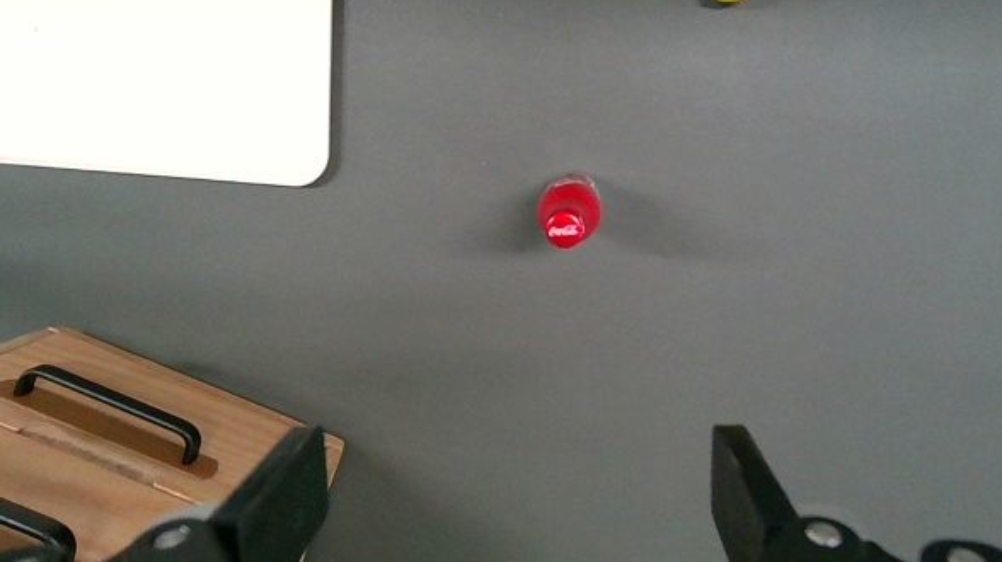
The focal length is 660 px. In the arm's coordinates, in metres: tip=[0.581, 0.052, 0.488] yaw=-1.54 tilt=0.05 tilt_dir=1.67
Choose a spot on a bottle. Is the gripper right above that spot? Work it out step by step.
Bottle: pixel (570, 206)
Going straight down, the gripper lands at: (564, 230)
Gap right in the picture ≈ 0.003 m
Gap up in the picture ≈ 0.015 m
Picture right, in the arm's axes = (cos(yaw), sin(yaw)) = (cos(-1.54), sin(-1.54)) = (0.031, -1.000)
Picture up, in the arm's axes = (-sin(yaw), cos(yaw)) = (1.000, 0.031)
Move = gap right · picture right + gap up · picture up = 0.003 · (0.031, -1.000) + 0.015 · (1.000, 0.031) = (0.015, -0.003) m
Target = tip + move = (0.581, 0.052) + (0.015, -0.003) = (0.596, 0.049) m
Distance to move = √(0.015² + (-0.003)²) = 0.015 m
Lined up (within 0.02 m)? 0.015 < 0.02, so yes
